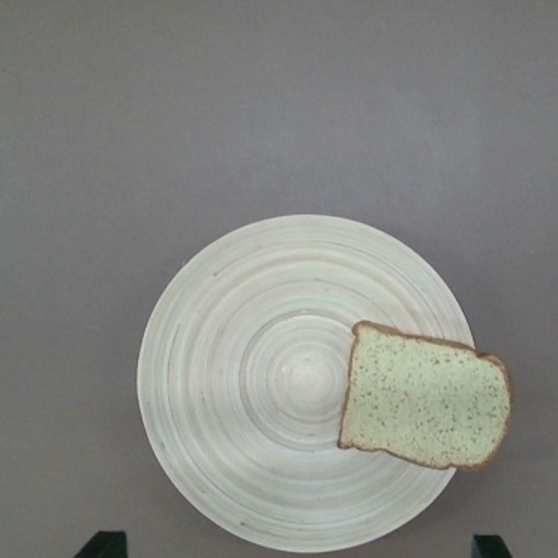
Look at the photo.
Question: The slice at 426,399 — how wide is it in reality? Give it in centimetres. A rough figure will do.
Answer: 14 cm

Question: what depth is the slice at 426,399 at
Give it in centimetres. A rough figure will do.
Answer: 50 cm

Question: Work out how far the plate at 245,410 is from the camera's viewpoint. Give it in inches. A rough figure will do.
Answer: 21 in

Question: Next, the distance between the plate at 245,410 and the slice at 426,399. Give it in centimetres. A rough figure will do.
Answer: 17 cm

